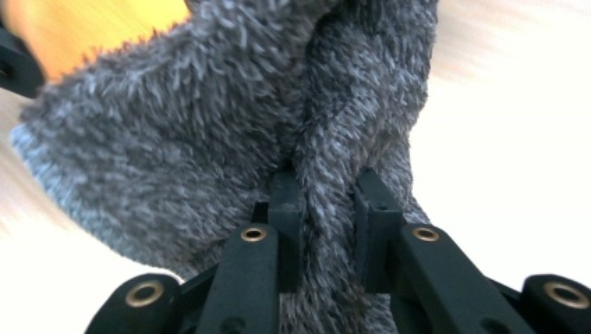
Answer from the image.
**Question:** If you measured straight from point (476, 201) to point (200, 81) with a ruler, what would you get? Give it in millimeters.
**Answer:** 167

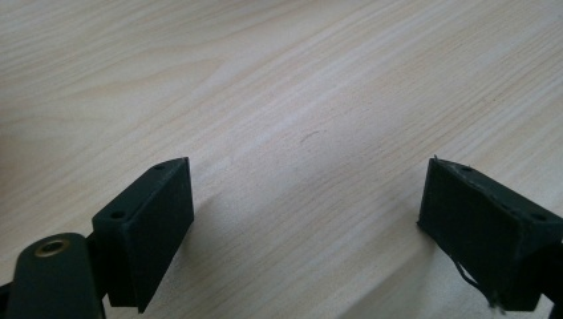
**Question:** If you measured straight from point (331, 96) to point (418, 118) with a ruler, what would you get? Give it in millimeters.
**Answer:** 39

